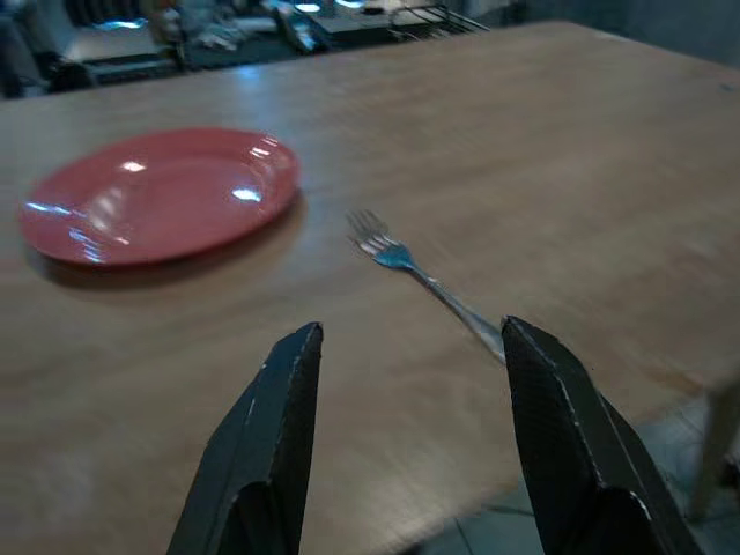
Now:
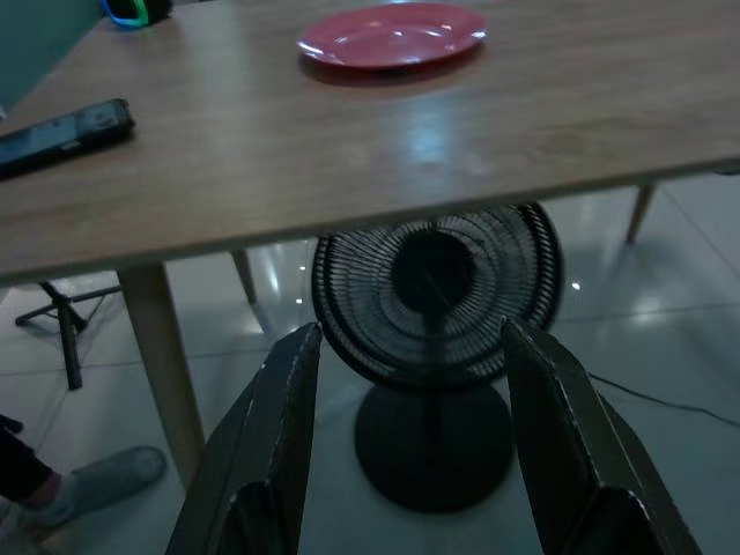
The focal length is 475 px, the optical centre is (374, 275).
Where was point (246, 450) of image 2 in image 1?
on the gripper
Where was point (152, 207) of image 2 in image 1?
out of view
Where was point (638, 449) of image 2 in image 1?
on the gripper
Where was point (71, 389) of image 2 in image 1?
out of view
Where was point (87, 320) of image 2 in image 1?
out of view
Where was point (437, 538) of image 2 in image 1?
out of view
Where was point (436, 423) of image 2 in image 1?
out of view
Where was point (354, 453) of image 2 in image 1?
out of view
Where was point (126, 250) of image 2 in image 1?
out of view
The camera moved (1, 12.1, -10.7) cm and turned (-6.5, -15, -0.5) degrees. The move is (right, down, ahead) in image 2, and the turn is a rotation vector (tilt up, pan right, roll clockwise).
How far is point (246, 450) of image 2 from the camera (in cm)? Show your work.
In image 1: it moves with the camera, so can't triangulate
Estimated depth ≈ 6.9 cm
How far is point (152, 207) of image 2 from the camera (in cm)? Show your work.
In image 1: out of view, so can't triangulate
Estimated depth ≈ 33.3 cm
